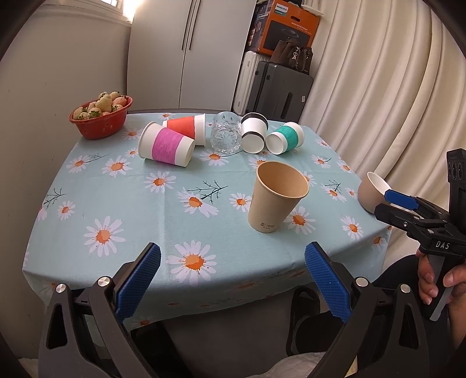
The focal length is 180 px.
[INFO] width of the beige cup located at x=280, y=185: 0.057 m
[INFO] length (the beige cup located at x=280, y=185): 0.098 m
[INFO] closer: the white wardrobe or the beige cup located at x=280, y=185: The beige cup
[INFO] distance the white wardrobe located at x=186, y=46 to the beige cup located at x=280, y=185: 1.543 m
